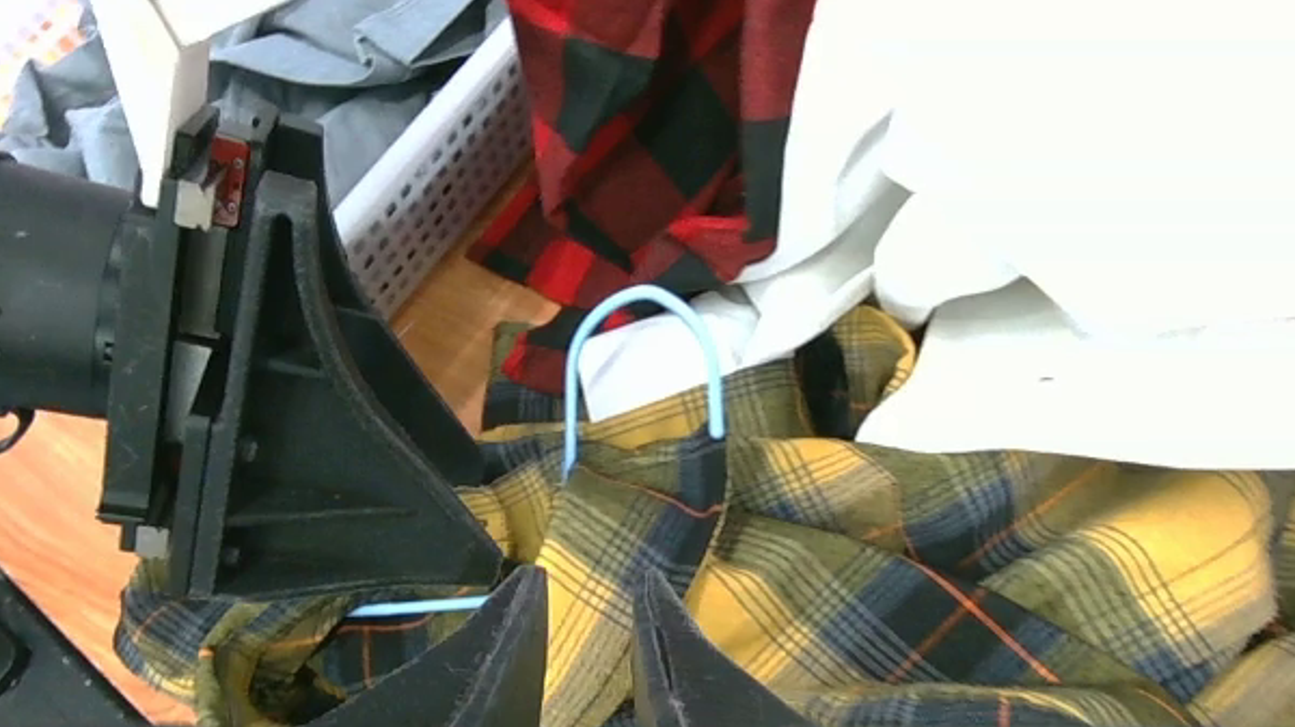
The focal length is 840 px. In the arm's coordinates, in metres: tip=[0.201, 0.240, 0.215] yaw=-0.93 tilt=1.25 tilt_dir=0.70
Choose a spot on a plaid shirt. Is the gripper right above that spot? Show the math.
Plaid shirt: at (1011, 594)
Where the gripper would land: (670, 686)
Offset right in the image ≈ 0.104 m
Offset up in the image ≈ 0.026 m
Image right, in the arm's axes = (cos(yaw), sin(yaw)) = (cos(-0.93), sin(-0.93)) = (0.598, -0.802)
Image up, in the arm's axes = (-sin(yaw), cos(yaw)) = (0.802, 0.598)
Move = offset right × image right + offset up × image up = 0.104 × (0.598, -0.802) + 0.026 × (0.802, 0.598) = (0.083, -0.068) m
New position = tip + move = (0.201, 0.240) + (0.083, -0.068) = (0.284, 0.172) m
Length of the move = √(0.083² + (-0.068)²) = 0.107 m
Lined up (within 0.02 m)? 0.107 ≥ 0.02, so no
